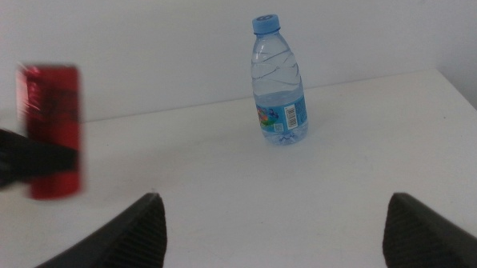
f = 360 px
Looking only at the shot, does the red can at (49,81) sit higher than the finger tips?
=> Yes.
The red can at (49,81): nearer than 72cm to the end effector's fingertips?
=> Yes.
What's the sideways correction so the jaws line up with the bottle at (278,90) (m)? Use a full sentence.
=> Measured sideways from the fingers, the position of the bottle at (278,90) is 0.021m right.
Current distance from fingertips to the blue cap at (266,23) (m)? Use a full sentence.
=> The gap between the jaw tips and the blue cap at (266,23) is about 0.345m.
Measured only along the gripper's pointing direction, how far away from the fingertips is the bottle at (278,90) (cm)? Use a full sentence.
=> The remaining forward travel before the fingers are even with the bottle at (278,90) is 34.2cm.
